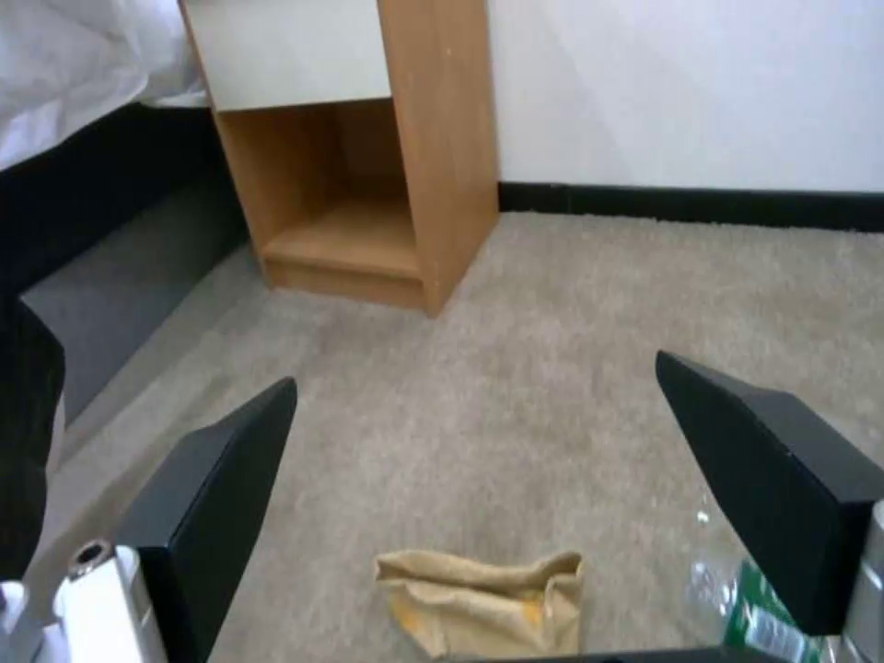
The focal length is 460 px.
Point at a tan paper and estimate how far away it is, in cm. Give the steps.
Position in the image: (484, 602)
Opposite edges: (387, 604), (581, 606)
Apparent size = √((581 − 387)² + (606 − 604)²) = 194 px
Physical size ≈ 17.7 cm
Distance from the camera = focal length × physical size ÷ apparent size = 460 × 17.7 ÷ 194 = 42.0 cm
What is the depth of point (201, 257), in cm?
100.6
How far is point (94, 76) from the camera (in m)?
0.647
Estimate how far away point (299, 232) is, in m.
0.939
